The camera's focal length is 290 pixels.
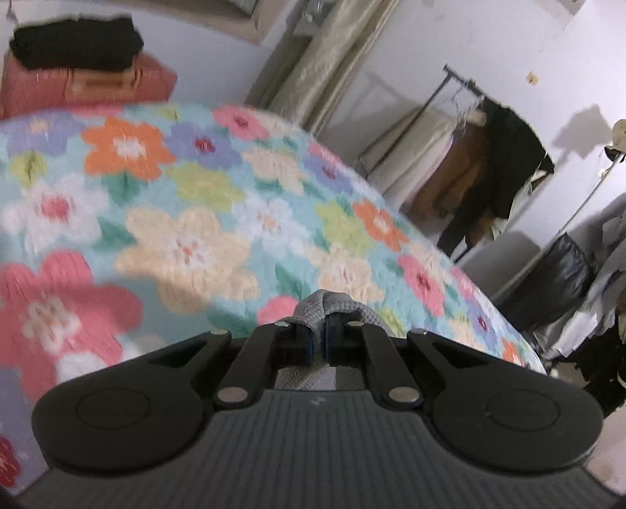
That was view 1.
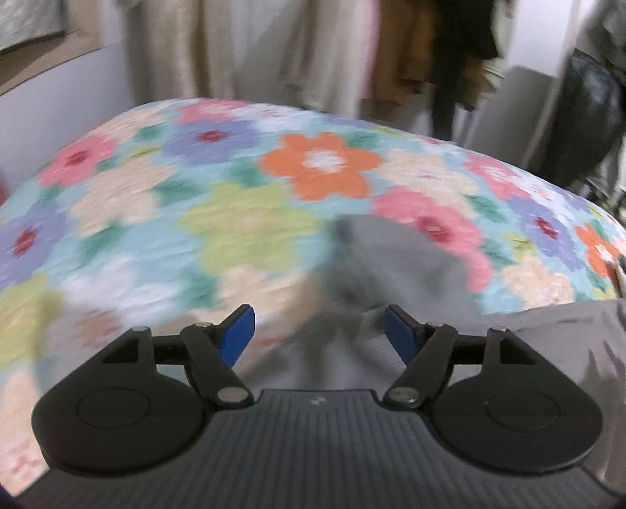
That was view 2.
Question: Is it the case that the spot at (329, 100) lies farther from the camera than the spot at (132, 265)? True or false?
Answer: True

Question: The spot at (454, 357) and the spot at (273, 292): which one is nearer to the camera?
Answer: The spot at (454, 357)

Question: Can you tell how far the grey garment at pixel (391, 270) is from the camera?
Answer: 25.9 centimetres

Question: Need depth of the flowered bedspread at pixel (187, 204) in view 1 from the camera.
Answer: 37.2 centimetres

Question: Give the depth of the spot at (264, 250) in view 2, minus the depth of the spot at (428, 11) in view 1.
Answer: -74.2 centimetres

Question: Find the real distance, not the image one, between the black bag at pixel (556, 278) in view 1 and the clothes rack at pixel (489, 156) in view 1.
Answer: 62.0 centimetres

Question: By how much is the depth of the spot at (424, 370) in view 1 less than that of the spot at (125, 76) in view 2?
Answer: 72.9 centimetres

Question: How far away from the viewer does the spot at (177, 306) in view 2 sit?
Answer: 22.5 centimetres

